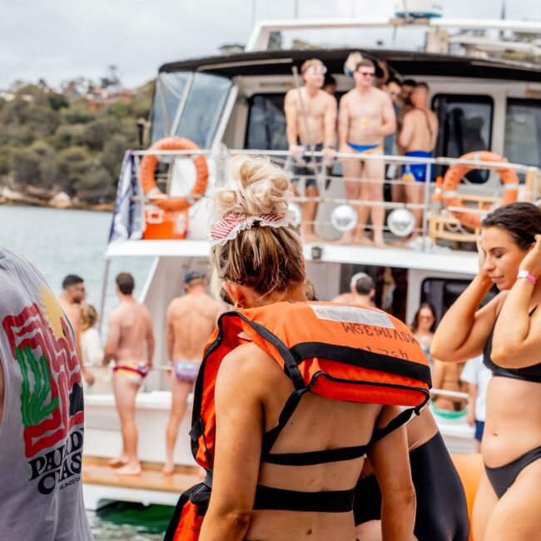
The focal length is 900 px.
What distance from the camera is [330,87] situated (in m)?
9.68

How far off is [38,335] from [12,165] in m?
56.1

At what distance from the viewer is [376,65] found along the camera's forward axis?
31.4 ft

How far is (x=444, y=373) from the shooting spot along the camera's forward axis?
25.4 ft

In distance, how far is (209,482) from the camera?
2207 mm

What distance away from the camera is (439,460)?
8.61 feet

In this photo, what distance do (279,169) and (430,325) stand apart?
21.7ft

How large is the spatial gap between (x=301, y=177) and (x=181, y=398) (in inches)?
96.9

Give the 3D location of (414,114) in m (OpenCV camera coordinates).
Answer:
(1.55, -1.68, 9.68)

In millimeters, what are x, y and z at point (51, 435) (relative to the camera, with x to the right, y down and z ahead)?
(-472, 356, 1936)

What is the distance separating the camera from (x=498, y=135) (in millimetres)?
10422

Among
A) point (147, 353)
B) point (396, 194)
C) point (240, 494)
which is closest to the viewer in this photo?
point (240, 494)

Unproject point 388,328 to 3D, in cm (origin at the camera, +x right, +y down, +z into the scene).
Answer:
(30, 14, 225)

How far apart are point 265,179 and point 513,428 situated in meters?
1.42

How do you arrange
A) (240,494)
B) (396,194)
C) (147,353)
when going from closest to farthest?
(240,494)
(147,353)
(396,194)

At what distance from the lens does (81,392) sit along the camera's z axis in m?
2.19

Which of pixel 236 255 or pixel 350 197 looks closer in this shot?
pixel 236 255

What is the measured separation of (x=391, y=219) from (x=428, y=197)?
438mm

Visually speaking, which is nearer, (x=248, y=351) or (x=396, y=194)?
(x=248, y=351)

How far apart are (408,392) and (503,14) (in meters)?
12.2

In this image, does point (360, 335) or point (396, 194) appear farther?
point (396, 194)

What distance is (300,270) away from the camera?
2246 millimetres

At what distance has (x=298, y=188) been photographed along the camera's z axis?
9.51 m
